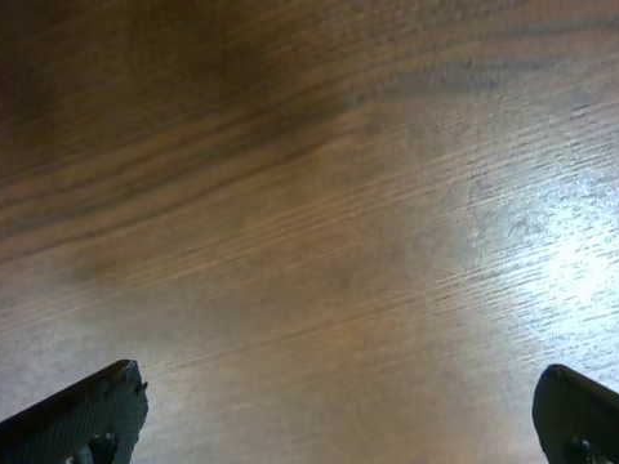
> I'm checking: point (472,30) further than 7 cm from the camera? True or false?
True
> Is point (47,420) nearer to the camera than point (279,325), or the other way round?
point (47,420)
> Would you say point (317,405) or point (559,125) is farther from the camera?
point (317,405)
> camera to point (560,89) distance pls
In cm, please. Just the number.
13.7
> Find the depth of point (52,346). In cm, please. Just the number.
20.0
